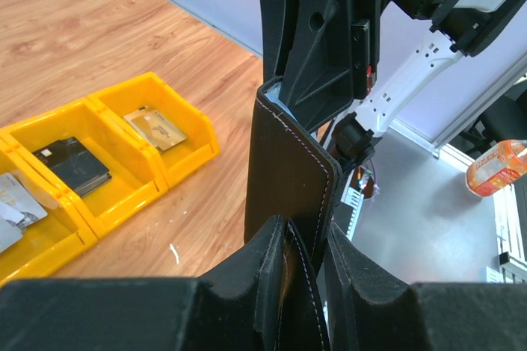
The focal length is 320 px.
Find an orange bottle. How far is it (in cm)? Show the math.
Pixel: (502, 164)
Edges: (494, 146), (517, 179)
Apparent span = √((517 − 494)² + (179 − 146)²) = 40 px
Physical span ≈ 9.7 cm
Distance = focal length × physical span ÷ apparent span = 320 × 9.7 ÷ 40 = 77.6 cm
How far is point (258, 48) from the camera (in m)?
0.925
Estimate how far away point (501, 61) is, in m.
0.731
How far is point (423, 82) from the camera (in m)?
0.533
